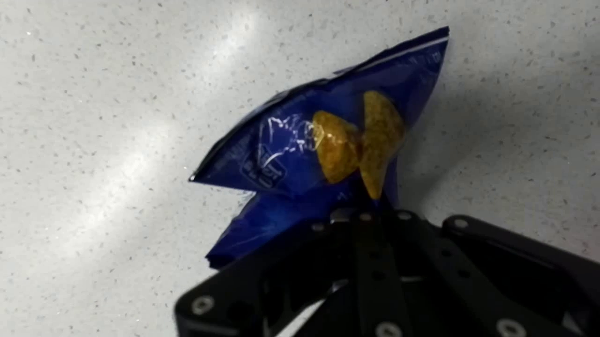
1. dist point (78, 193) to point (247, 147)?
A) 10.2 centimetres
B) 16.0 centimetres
B) 16.0 centimetres
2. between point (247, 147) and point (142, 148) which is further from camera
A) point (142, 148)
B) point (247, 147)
A) point (142, 148)
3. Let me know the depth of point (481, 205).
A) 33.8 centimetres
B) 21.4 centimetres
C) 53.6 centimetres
B) 21.4 centimetres
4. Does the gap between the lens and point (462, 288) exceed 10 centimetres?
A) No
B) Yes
A) No
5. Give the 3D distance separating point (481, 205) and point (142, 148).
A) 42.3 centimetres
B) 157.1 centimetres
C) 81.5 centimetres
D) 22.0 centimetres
D) 22.0 centimetres
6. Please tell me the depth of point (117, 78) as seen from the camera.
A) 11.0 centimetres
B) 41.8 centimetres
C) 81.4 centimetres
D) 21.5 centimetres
D) 21.5 centimetres
